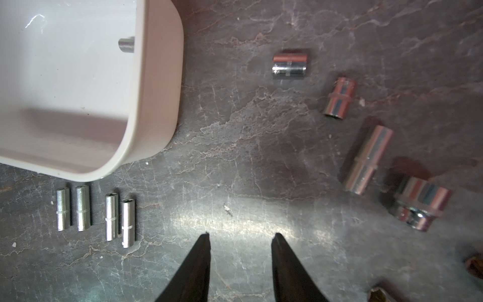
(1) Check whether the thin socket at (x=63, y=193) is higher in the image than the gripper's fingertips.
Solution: Yes.
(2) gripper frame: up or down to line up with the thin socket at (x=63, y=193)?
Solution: Down.
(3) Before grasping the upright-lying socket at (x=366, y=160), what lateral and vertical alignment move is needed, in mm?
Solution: 91 mm right, 26 mm up.
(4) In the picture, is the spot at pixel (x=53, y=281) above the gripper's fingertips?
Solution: No.
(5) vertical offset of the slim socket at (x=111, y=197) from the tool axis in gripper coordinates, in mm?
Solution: 38 mm down.
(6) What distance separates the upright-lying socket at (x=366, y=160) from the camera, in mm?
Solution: About 121 mm.
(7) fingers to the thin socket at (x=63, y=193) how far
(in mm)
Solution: About 234 mm.
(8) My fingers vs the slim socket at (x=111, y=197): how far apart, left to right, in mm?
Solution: 138 mm left.
